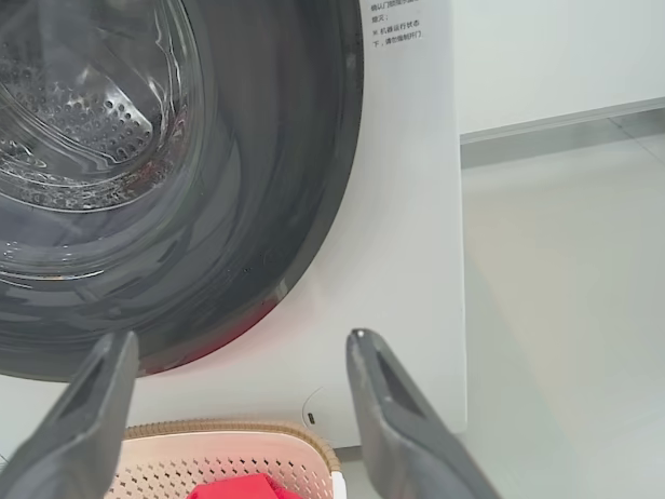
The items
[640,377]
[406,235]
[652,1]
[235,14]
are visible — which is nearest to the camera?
[235,14]

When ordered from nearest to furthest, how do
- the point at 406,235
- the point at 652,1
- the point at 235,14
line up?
the point at 235,14 < the point at 406,235 < the point at 652,1

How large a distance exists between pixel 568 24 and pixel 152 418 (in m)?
0.918

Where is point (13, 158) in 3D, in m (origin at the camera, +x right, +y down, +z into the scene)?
(-0.263, -0.078, 0.425)

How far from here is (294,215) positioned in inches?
15.68

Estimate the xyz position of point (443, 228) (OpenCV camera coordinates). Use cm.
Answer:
(8.8, -1.5, 45.1)

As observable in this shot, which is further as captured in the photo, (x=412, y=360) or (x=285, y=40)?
(x=412, y=360)

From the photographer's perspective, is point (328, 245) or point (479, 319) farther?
point (479, 319)

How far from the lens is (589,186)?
104.1 centimetres

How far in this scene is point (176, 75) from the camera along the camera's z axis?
0.382m

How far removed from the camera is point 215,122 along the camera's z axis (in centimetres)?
37.8

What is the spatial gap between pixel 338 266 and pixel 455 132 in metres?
0.134

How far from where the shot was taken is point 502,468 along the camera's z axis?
57.2 centimetres

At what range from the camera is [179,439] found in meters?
0.488

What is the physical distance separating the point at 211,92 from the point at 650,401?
0.574m

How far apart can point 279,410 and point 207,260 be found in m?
0.211

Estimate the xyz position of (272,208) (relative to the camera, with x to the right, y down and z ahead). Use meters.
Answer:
(-0.044, -0.029, 0.396)

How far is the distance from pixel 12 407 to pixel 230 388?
23.9 centimetres

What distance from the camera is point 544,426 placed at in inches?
24.17

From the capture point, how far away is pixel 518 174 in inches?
44.50

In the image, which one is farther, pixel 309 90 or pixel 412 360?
pixel 412 360

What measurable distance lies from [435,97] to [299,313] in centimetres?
20.5

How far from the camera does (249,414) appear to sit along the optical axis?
0.543m
